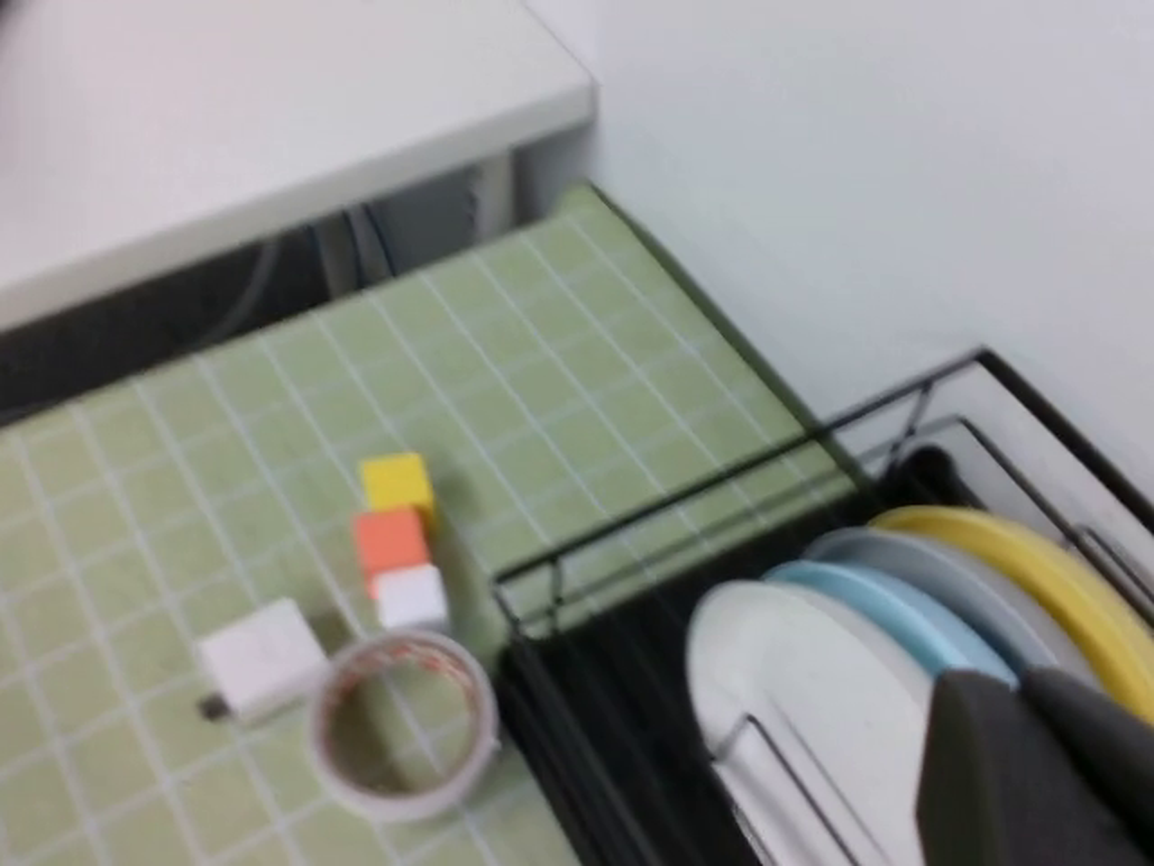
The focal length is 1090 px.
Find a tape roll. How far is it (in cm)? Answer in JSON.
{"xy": [430, 650], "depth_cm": 56.2}
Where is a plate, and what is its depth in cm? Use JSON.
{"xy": [943, 644], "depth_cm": 41.1}
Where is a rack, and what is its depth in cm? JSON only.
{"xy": [599, 608], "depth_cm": 60.8}
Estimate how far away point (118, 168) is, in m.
0.768
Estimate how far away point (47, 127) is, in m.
0.791
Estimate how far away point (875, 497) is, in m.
0.625
